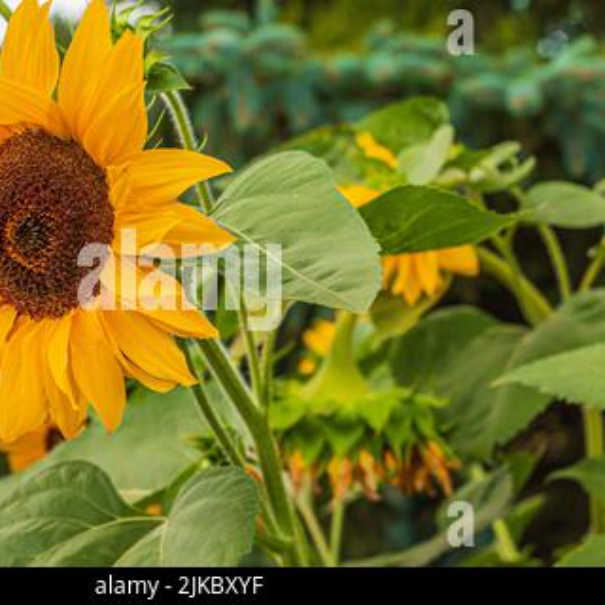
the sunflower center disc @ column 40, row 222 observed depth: 105.8 centimetres
